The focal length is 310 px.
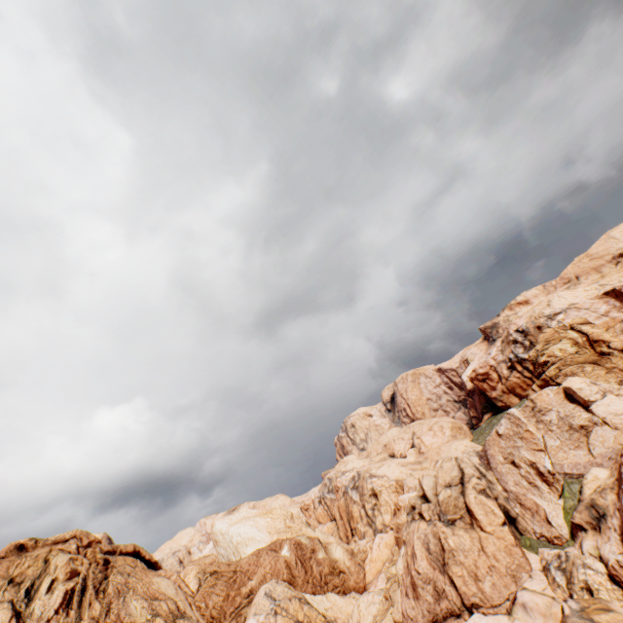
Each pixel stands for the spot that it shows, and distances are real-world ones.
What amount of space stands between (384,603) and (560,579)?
1902cm

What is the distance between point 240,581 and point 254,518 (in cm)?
1559

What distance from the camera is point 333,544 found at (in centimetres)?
5103

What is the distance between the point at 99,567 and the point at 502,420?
4891cm

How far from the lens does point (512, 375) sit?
72750mm

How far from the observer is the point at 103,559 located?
39031 millimetres

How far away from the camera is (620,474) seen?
17688 millimetres

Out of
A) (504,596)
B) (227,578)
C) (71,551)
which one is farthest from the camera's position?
(227,578)

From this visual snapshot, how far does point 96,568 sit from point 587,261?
359 ft

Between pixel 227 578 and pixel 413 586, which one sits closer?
pixel 413 586

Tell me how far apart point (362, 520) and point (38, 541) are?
55.3m

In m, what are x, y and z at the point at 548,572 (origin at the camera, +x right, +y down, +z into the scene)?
(14.36, 15.84, 18.88)

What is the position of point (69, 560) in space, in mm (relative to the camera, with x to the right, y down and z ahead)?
(-25214, 25924, 32469)

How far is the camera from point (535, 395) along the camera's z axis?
1063 inches

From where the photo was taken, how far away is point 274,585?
39.5 m

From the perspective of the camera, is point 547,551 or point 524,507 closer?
point 547,551

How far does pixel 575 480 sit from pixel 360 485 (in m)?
57.0

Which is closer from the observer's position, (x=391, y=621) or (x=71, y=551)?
(x=391, y=621)

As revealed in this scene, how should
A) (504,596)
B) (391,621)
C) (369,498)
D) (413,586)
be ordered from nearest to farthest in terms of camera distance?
(504,596)
(413,586)
(391,621)
(369,498)

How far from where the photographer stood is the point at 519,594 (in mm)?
19094

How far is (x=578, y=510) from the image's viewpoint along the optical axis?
64.7 ft

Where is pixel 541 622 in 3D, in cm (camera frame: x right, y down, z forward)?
(1291, 1744, 1747)

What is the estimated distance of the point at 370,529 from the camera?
6469 cm
